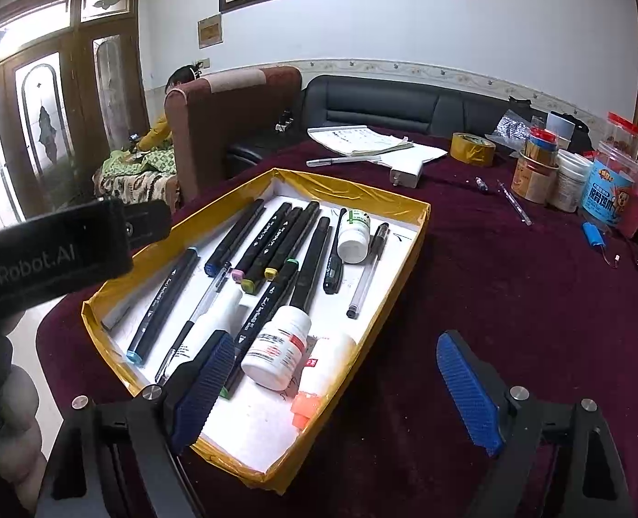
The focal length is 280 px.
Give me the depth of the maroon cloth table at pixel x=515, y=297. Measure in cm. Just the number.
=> 23.8
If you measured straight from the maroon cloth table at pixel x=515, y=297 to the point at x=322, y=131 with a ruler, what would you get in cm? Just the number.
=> 55.2
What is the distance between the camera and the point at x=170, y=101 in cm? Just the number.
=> 104.1
